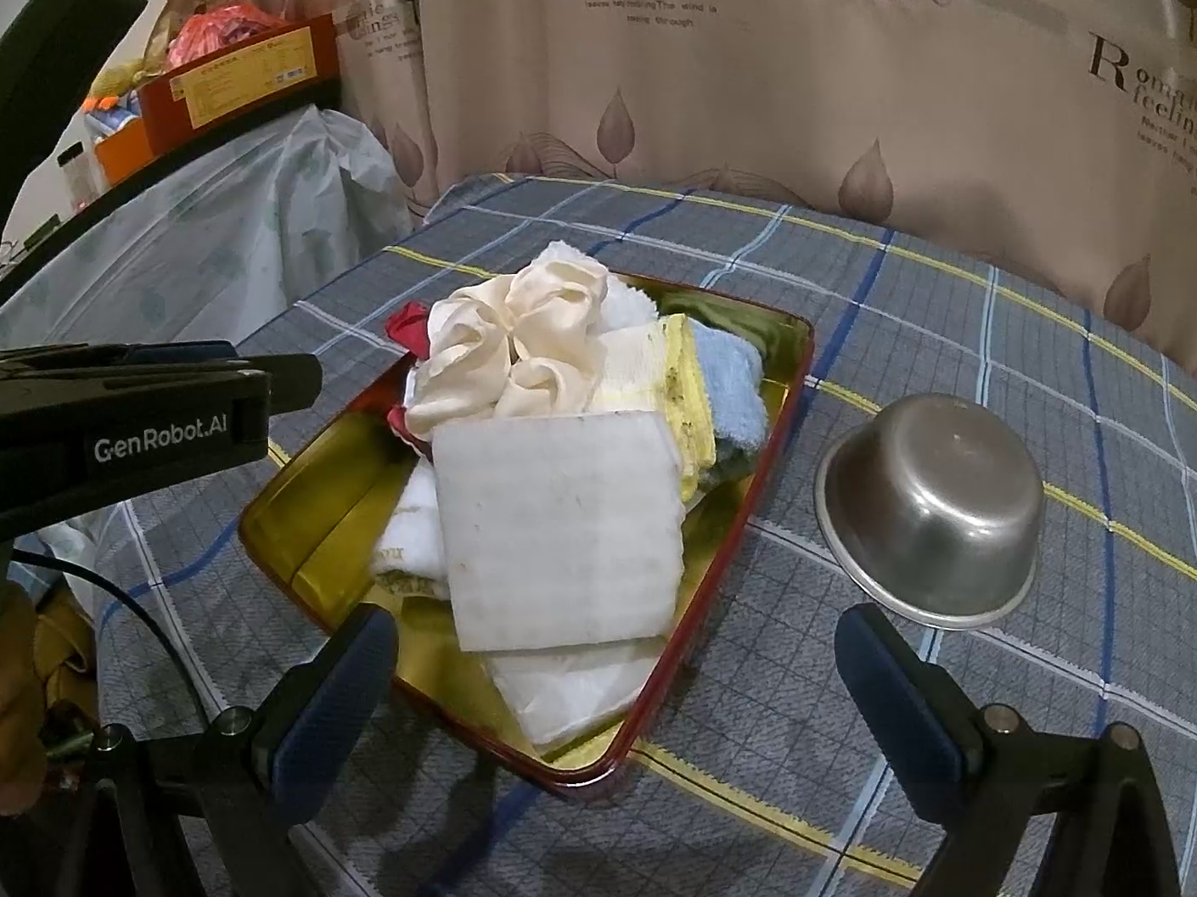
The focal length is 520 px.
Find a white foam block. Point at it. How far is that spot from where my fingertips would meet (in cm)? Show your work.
Where the fingertips would meet: at (622, 601), depth ~ 12.9 cm
White foam block: at (560, 514), depth ~ 15.1 cm
Ahead = object depth - fingertip depth = 15.1 - 12.9 = 2.2 cm
Right of the fingertips ~ -1.8 cm
Down from the fingertips ~ -2.0 cm
Distance = sqrt(ahead**2 + right**2 + down**2) = sqrt(2.2**2 + (-1.8)**2 + (-2.0)**2) = 3.5 cm
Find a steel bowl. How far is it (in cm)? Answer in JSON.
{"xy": [928, 502], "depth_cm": 18.2}
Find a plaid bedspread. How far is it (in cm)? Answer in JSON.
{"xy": [758, 847], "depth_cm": 13.3}
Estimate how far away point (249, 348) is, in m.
0.355
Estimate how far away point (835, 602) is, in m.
0.196
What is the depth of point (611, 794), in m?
0.150
